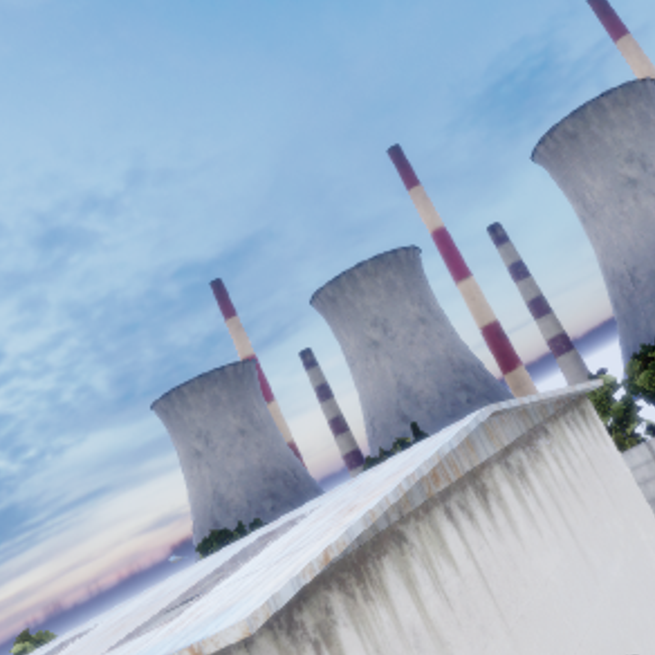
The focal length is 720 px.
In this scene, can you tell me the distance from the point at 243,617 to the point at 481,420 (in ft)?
25.6

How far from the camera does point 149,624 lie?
49.2 ft

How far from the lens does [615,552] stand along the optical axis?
62.0 feet

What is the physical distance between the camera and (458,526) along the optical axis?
565 inches

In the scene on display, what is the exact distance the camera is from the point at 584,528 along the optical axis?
59.9 ft

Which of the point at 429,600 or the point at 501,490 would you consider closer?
the point at 429,600

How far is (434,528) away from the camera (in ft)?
45.1

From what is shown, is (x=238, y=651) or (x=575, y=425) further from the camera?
(x=575, y=425)

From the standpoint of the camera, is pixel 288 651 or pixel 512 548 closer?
pixel 288 651

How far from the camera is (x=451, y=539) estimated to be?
14.0 m

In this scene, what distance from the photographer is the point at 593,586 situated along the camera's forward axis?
56.3 feet

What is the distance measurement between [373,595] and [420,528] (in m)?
1.96

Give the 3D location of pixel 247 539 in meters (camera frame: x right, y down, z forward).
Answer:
(-1.80, 5.15, 19.52)

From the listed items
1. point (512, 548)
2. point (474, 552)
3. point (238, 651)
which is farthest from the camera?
point (512, 548)

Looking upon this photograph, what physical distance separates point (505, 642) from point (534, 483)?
4585 millimetres

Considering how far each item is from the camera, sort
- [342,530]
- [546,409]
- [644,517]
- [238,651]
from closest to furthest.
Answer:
[238,651] < [342,530] < [546,409] < [644,517]

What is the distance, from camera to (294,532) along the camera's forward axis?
48.4 ft

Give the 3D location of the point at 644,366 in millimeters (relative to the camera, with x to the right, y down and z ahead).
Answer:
(18863, 2292, 41084)

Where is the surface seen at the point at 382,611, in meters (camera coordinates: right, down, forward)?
(0.96, 4.25, 11.81)

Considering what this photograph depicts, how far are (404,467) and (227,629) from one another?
5.64 metres

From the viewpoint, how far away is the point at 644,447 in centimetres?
3792

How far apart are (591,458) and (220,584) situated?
38.5 feet

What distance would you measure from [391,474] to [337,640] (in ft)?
13.4
